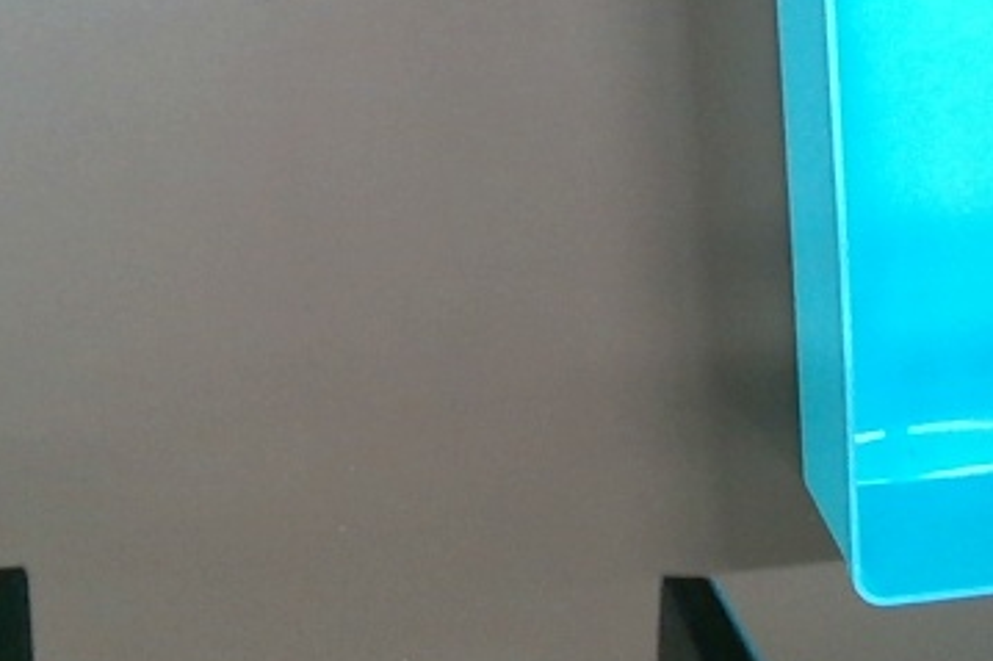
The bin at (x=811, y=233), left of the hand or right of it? right
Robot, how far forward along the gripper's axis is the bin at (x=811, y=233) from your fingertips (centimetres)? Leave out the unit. 35.6
